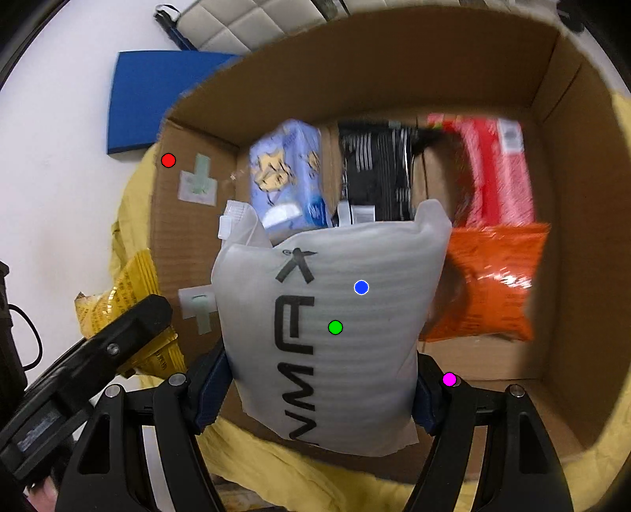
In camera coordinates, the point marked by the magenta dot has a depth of 2.8in.
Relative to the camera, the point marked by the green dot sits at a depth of 2.8in.
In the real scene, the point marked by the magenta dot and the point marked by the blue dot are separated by 2.0in, point to point.
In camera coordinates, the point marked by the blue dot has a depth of 2.7in.
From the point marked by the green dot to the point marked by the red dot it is 7.6in.
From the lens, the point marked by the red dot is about 6.5in away.
